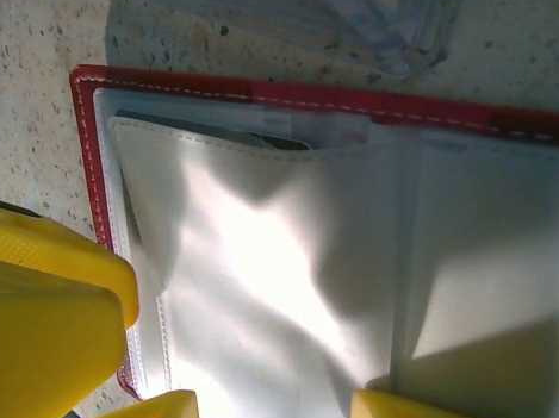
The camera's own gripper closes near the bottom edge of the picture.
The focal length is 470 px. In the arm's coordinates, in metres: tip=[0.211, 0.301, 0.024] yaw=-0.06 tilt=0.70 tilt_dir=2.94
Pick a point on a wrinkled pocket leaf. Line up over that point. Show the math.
Wrinkled pocket leaf: at (279, 309)
Spot straight below the gripper: (299, 393)
Gap right in the picture ≈ -0.005 m
Gap up in the picture ≈ 0.019 m
Picture right, in the arm's axes = (cos(yaw), sin(yaw)) = (cos(-0.06), sin(-0.06)) = (0.998, -0.060)
Picture up, in the arm's axes = (-sin(yaw), cos(yaw)) = (0.060, 0.998)
Move = gap right · picture right + gap up · picture up = -0.005 · (0.998, -0.060) + 0.019 · (0.060, 0.998) = (-0.004, 0.019) m
Target = tip + move = (0.211, 0.301) + (-0.004, 0.019) = (0.207, 0.320) m
Length of the move = √((-0.004)² + 0.019²) = 0.019 m
Lined up before moving (within 0.02 m)? 0.019 < 0.02, so yes
